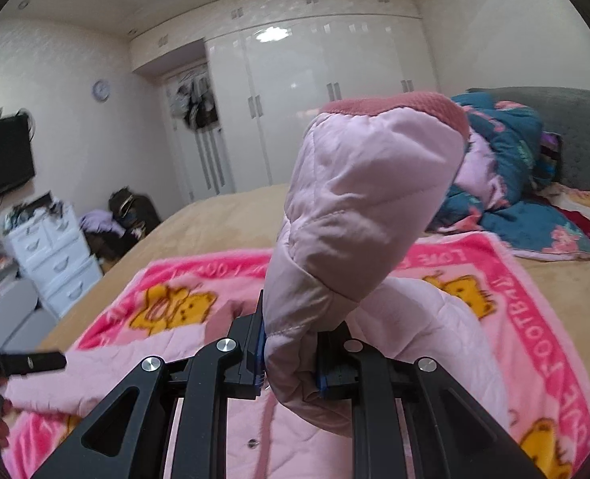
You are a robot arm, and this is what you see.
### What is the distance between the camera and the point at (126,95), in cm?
About 193.2 centimetres.

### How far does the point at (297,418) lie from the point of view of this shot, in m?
It's about 0.247 metres away.

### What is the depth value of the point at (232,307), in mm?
Its depth is about 449 millimetres.

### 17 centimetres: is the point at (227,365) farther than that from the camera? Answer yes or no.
No.

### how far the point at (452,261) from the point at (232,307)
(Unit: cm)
It's about 51.3 centimetres.

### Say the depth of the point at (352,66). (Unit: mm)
Roughly 1955 millimetres from the viewpoint.

